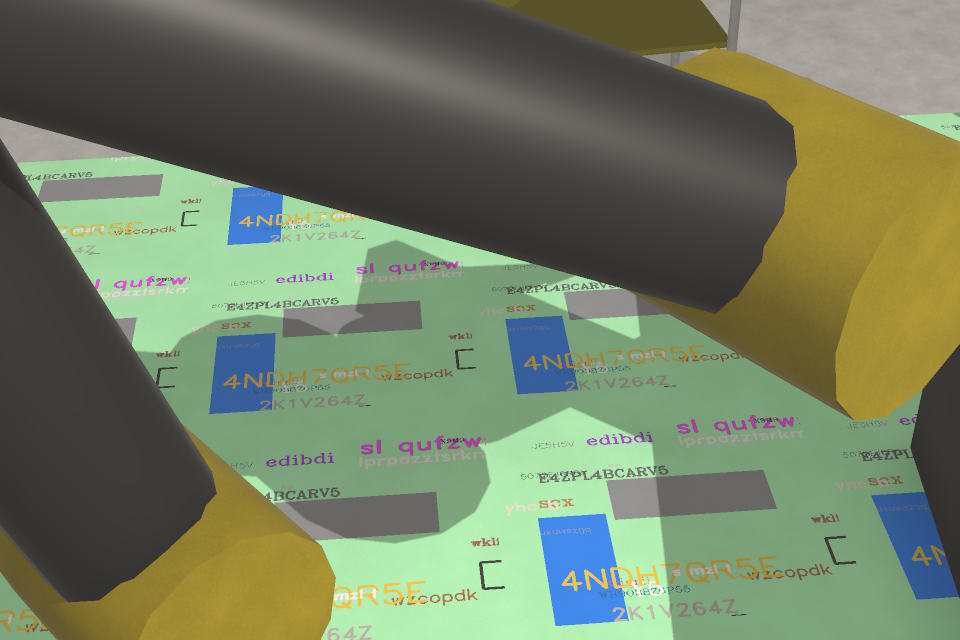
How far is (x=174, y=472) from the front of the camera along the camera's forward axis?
1.442ft

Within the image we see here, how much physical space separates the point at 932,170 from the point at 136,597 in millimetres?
261

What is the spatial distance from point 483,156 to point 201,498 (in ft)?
0.55

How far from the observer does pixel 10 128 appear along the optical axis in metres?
2.71

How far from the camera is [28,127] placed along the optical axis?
271.1 cm

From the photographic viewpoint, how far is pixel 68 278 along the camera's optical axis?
389 mm

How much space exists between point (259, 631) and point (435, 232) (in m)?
0.17

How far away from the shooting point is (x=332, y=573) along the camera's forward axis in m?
0.48

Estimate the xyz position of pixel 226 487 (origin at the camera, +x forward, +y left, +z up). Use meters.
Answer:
(0.474, 0.083, -0.055)

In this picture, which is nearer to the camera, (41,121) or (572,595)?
(41,121)

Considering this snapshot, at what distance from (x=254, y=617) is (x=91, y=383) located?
109 mm

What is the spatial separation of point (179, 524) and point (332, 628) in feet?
0.55

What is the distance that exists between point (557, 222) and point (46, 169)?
61.4 centimetres

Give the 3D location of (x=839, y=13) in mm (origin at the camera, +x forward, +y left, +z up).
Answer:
(3066, -760, 648)

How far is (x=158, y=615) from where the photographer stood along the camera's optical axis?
1.430 feet

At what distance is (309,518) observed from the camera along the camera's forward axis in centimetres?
64.9

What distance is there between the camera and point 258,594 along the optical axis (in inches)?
18.24

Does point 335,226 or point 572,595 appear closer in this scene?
point 572,595

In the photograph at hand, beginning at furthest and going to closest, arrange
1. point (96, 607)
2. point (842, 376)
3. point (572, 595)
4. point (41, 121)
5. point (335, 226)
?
point (335, 226) > point (572, 595) > point (96, 607) > point (842, 376) > point (41, 121)

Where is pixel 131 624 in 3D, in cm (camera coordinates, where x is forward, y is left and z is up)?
(43.8, 10.5, -9.2)

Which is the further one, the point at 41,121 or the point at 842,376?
the point at 842,376

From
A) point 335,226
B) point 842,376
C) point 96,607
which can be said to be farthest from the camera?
point 335,226

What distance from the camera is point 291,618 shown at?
18.92 inches
